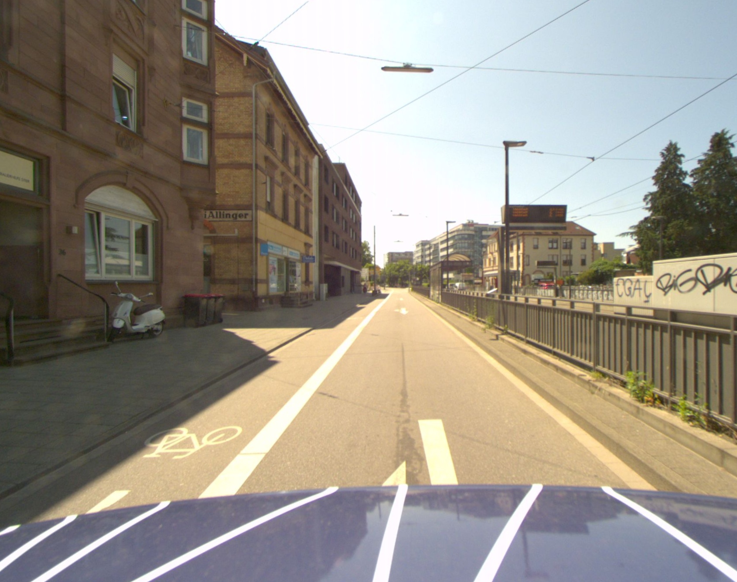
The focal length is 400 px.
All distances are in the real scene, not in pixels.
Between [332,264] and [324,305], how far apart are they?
21.8m

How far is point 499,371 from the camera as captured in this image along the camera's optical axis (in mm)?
6981

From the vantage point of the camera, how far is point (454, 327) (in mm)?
13020

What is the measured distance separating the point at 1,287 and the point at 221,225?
12.6 metres

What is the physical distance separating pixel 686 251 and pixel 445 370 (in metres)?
41.7

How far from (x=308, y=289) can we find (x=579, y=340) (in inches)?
1087

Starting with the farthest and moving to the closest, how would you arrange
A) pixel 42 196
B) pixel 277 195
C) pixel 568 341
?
pixel 277 195 > pixel 42 196 > pixel 568 341

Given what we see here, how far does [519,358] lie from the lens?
24.0 feet

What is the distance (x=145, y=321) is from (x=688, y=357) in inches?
429

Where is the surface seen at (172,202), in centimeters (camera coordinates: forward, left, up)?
(1310, 606, 278)

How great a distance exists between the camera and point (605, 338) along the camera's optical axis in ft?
15.1

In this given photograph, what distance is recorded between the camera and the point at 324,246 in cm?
3774

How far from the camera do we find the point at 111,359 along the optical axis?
27.9 ft

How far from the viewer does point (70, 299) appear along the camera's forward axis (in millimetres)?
9278

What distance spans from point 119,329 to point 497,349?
27.9ft

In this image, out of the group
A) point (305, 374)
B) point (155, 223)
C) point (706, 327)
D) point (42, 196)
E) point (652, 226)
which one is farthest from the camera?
point (652, 226)

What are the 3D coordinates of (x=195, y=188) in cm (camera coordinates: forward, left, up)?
(1371, 564, 338)

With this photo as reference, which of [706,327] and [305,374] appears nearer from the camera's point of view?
[706,327]

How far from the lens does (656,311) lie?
3650 millimetres

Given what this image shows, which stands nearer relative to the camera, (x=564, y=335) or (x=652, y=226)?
(x=564, y=335)

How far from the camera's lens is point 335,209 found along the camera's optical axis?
44972 millimetres

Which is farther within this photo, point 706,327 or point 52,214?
point 52,214

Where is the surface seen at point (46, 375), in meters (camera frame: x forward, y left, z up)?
(7.19, 5.33, -1.40)
